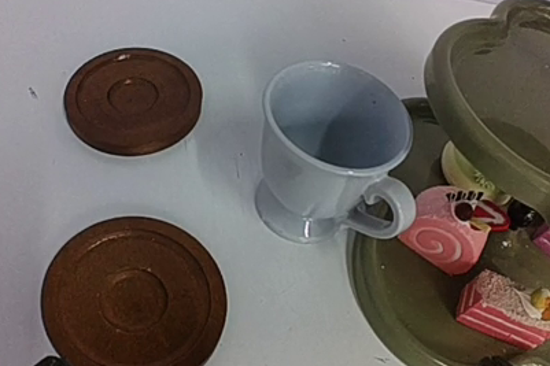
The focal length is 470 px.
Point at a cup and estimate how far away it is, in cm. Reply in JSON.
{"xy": [336, 130], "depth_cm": 30.8}
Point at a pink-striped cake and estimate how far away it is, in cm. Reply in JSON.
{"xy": [495, 307], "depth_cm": 26.3}
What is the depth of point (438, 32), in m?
0.518
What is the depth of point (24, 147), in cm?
31.2
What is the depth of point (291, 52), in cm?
43.5
